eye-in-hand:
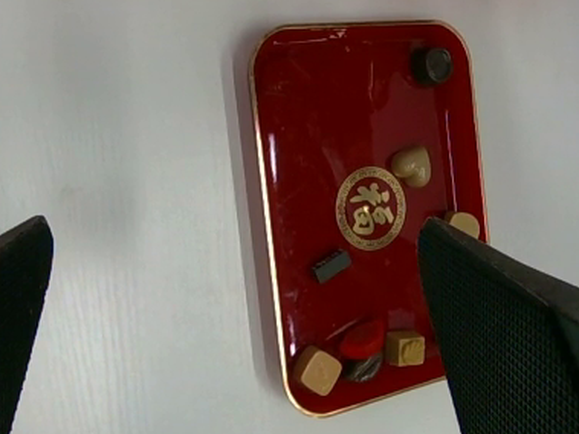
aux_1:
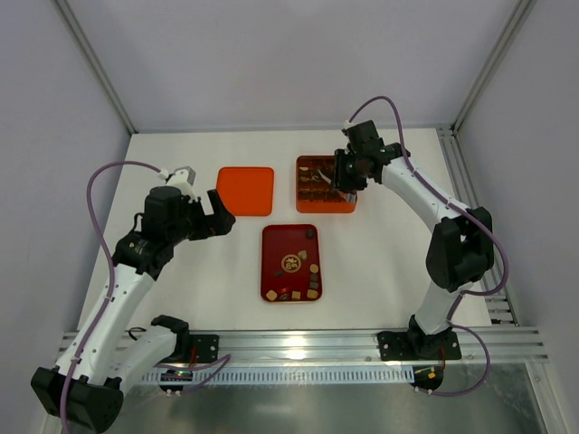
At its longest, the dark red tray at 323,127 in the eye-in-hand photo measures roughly 24 centimeters.
